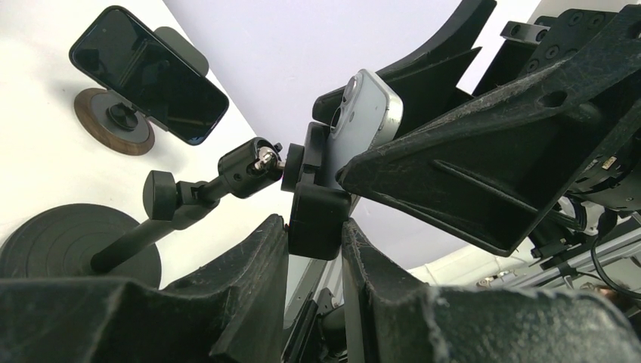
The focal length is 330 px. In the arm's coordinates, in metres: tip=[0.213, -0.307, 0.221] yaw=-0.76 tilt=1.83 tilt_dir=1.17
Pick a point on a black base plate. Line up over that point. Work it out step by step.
Black base plate: pixel (50, 249)
Spot straight below the gripper: (314, 221)
Error right in the image ~ -0.067 m
Error up in the image ~ 0.069 m, after correcting for the viewing angle (in raw pixels, the point is below the landing spot)
Image right, in the arm's axes = (cos(yaw), sin(yaw)) = (cos(-0.76), sin(-0.76)) = (0.725, -0.689)
Image up, in the arm's axes = (-sin(yaw), cos(yaw)) = (0.689, 0.725)
Move = error right * image right + error up * image up = -0.067 * (0.725, -0.689) + 0.069 * (0.689, 0.725) = (-0.001, 0.096) m
Goal = tip + move = (0.213, -0.307) + (-0.001, 0.096) = (0.212, -0.211) m
Length of the move = sqrt((-0.001)**2 + 0.096**2) = 0.096 m
Lined up before moving (within 0.02 m)? 0.096 >= 0.02, so no
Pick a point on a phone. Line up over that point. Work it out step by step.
Phone: pixel (119, 53)
Spot straight below the gripper: (314, 221)
Error right in the image ~ -0.168 m
Error up in the image ~ 0.217 m
Image right, in the arm's axes = (cos(yaw), sin(yaw)) = (cos(-0.76), sin(-0.76)) = (0.725, -0.689)
Image up, in the arm's axes = (-sin(yaw), cos(yaw)) = (0.689, 0.725)
Move = error right * image right + error up * image up = -0.168 * (0.725, -0.689) + 0.217 * (0.689, 0.725) = (0.028, 0.273) m
Goal = tip + move = (0.213, -0.307) + (0.028, 0.273) = (0.241, -0.034) m
Length of the move = sqrt(0.028**2 + 0.273**2) = 0.274 m
Lined up before moving (within 0.02 m)? 0.274 >= 0.02, so no
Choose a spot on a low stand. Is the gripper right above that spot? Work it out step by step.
Low stand: pixel (116, 125)
Spot straight below the gripper: (314, 221)
Error right in the image ~ -0.126 m
Error up in the image ~ 0.239 m
Image right, in the arm's axes = (cos(yaw), sin(yaw)) = (cos(-0.76), sin(-0.76)) = (0.725, -0.689)
Image up, in the arm's axes = (-sin(yaw), cos(yaw)) = (0.689, 0.725)
Move = error right * image right + error up * image up = -0.126 * (0.725, -0.689) + 0.239 * (0.689, 0.725) = (0.073, 0.260) m
Goal = tip + move = (0.213, -0.307) + (0.073, 0.260) = (0.286, -0.047) m
Length of the move = sqrt(0.073**2 + 0.260**2) = 0.270 m
Lined up (within 0.02 m)? 0.270 >= 0.02, so no
